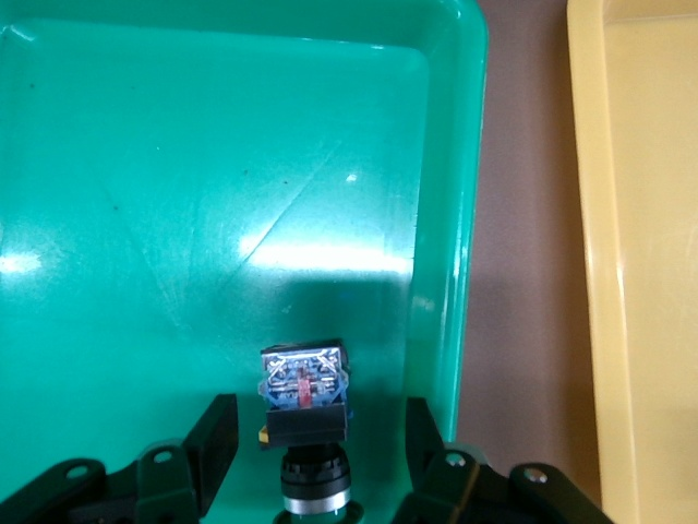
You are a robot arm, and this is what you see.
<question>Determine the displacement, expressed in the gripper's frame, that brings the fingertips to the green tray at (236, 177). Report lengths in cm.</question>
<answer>4.4 centimetres left / 9.6 centimetres up / 5.0 centimetres forward</answer>
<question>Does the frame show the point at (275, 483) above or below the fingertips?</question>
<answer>below</answer>
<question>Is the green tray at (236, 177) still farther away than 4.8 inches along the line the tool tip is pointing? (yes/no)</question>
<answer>no</answer>
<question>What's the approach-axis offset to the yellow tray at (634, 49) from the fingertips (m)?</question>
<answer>around 0.055 metres</answer>
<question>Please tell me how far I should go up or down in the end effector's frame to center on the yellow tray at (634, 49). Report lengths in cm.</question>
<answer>15.7 centimetres up</answer>
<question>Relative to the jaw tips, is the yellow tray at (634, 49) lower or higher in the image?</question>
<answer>higher</answer>
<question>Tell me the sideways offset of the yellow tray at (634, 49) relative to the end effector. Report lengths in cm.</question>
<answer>14.7 centimetres right</answer>
